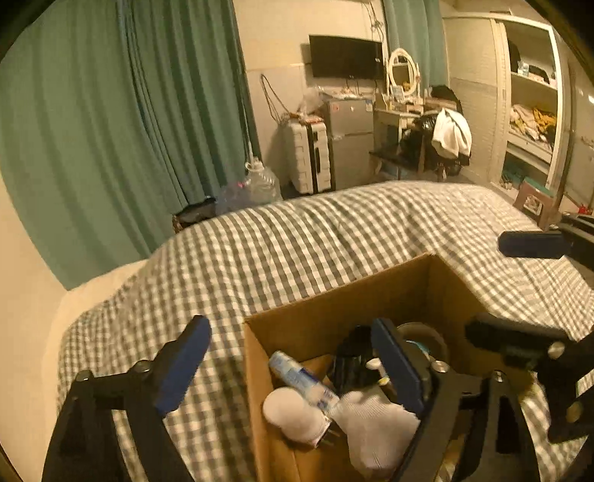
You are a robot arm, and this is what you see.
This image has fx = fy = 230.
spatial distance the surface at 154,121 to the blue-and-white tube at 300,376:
83.9 inches.
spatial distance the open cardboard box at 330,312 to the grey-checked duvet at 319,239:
6.1 inches.
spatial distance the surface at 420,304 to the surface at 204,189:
84.7 inches.
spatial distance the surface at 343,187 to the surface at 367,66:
49.2 inches.
